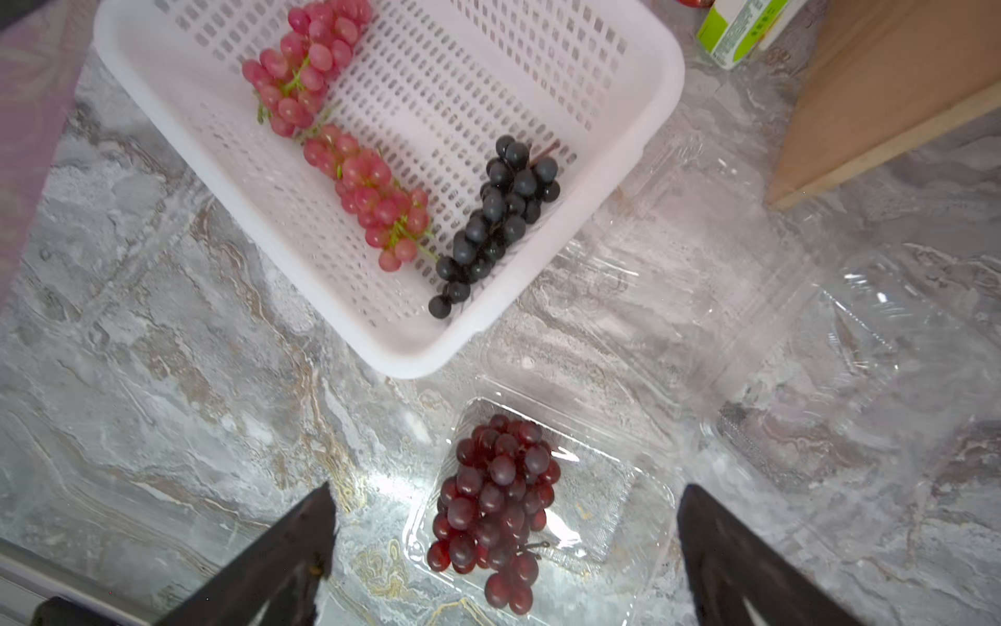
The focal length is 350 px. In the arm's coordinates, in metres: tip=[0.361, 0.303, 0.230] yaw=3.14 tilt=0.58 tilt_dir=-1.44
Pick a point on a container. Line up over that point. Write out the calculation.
Container: pixel (610, 529)
Where the gripper would land: (523, 398)
Offset right in the image ≈ 0.072 m
Offset up in the image ≈ -0.101 m
Image right, in the arm's axes = (cos(yaw), sin(yaw)) = (cos(3.14), sin(3.14)) = (-1.000, 0.002)
Image up, in the arm's axes = (-sin(yaw), cos(yaw)) = (-0.002, -1.000)
Move = offset right × image right + offset up × image up = 0.072 × (-1.000, 0.002) + (-0.101) × (-0.002, -1.000) = (-0.072, 0.101) m
New position = tip + move = (0.361, 0.303) + (-0.072, 0.101) = (0.289, 0.404) m
Length of the move = √((-0.072)² + 0.101²) = 0.124 m
Already lined up (within 0.02 m)? 0.124 ≥ 0.02, so no
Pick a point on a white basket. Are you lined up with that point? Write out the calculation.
White basket: pixel (464, 72)
Where the gripper would land: (523, 398)
Offset right in the image ≈ -0.054 m
Offset up in the image ≈ 0.280 m
Image right, in the arm's axes = (cos(yaw), sin(yaw)) = (cos(3.14), sin(3.14)) = (-1.000, 0.002)
Image up, in the arm's axes = (-sin(yaw), cos(yaw)) = (-0.002, -1.000)
Move = offset right × image right + offset up × image up = -0.054 × (-1.000, 0.002) + 0.280 × (-0.002, -1.000) = (0.053, -0.280) m
New position = tip + move = (0.361, 0.303) + (0.053, -0.280) = (0.414, 0.023) m
Length of the move = √(0.053² + (-0.280)²) = 0.285 m
Lined up (within 0.02 m)? 0.285 ≥ 0.02, so no
